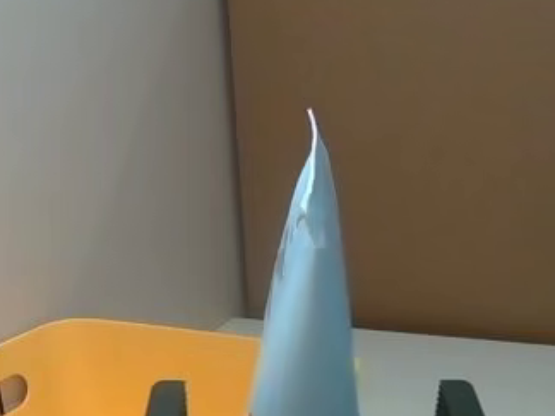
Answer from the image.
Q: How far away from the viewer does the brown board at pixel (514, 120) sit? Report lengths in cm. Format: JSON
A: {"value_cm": 74.0}
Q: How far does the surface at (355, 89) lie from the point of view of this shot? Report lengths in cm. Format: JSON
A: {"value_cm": 81.5}
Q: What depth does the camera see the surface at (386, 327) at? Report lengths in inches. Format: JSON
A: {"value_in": 33.9}
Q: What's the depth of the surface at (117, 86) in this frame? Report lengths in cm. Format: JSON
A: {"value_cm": 69.3}
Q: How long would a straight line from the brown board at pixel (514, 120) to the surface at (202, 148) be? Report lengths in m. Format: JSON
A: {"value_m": 0.371}
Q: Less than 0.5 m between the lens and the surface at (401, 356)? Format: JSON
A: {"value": false}
